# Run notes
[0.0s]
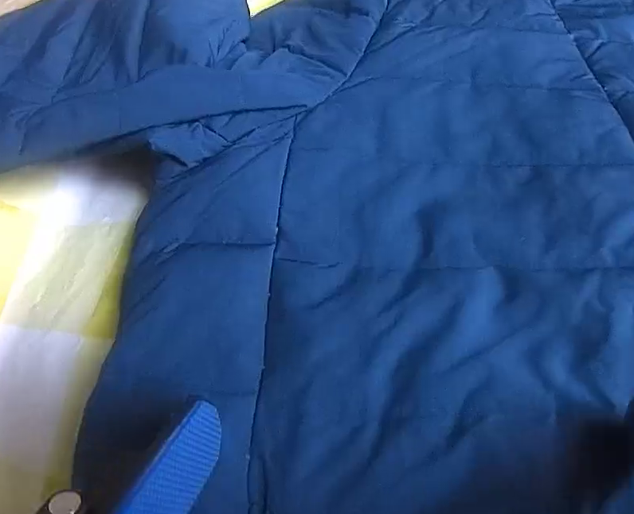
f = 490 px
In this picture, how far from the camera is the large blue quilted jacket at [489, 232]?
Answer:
14.3 centimeters.
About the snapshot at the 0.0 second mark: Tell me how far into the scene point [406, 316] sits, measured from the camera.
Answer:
13.0 centimeters.
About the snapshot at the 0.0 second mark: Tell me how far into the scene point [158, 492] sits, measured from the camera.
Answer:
8.5 centimeters.
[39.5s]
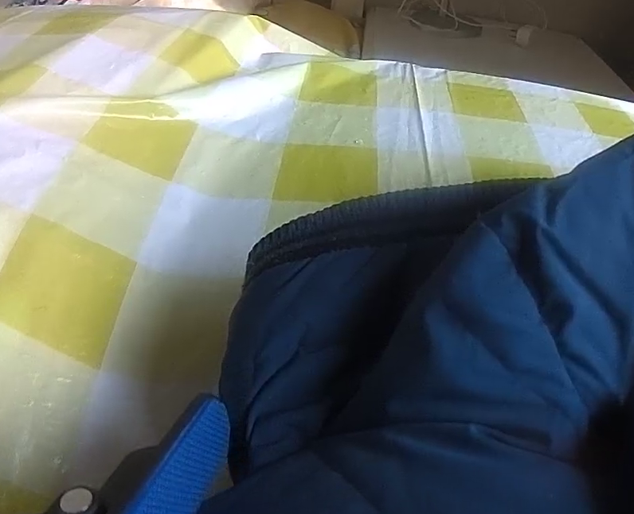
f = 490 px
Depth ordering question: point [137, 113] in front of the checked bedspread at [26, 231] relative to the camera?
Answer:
No.
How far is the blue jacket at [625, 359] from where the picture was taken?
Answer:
9.3 centimeters.
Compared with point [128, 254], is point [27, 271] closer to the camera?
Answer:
Yes.
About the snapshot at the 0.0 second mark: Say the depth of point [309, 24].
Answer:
24.7 centimeters.
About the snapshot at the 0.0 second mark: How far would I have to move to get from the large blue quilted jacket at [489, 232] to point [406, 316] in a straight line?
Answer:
3.9 centimeters.
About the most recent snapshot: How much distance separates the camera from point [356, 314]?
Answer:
12.3 centimeters.
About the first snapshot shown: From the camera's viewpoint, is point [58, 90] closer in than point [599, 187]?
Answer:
No.
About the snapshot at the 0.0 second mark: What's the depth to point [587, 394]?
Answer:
10.3 centimeters.
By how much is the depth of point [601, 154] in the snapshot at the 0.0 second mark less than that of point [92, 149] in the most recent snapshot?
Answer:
8.1 centimeters.
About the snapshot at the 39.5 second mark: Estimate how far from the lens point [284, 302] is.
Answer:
12.6 centimeters.
